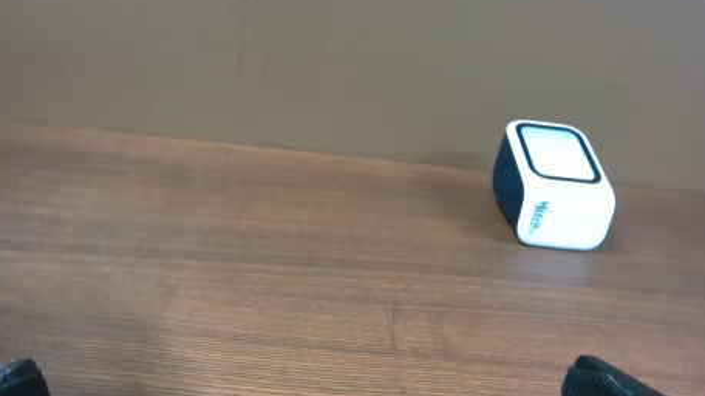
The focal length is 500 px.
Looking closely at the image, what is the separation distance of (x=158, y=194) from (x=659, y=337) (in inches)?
17.72

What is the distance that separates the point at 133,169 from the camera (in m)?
0.52

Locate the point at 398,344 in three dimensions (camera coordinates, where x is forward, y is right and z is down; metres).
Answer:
(0.356, 0.031, 0.103)

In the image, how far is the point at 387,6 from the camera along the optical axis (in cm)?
54.7

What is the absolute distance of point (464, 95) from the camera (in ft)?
1.97

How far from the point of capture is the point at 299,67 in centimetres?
57.1

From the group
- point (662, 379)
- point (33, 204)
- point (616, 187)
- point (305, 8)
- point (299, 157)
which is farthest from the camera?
point (616, 187)

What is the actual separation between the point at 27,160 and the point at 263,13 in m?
0.30

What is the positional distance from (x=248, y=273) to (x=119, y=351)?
0.12 metres

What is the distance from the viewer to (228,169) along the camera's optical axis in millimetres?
548

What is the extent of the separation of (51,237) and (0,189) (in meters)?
0.10

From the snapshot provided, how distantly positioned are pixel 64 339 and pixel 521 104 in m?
0.53

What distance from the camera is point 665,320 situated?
1.402 ft

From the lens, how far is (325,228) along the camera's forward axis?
47.3 centimetres

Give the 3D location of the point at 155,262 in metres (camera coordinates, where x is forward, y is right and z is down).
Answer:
(0.390, -0.159, 0.052)

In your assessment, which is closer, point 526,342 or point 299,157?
point 526,342

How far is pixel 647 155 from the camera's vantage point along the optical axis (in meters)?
0.66

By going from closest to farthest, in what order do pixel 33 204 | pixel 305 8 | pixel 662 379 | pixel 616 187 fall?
pixel 662 379 → pixel 33 204 → pixel 305 8 → pixel 616 187

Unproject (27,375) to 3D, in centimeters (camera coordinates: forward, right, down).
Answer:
(8.1, -5.6, 3.1)

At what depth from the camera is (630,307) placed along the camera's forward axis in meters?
0.44

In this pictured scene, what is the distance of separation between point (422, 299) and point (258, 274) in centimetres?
13.2

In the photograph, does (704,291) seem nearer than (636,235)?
Yes

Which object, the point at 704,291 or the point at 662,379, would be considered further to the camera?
the point at 704,291
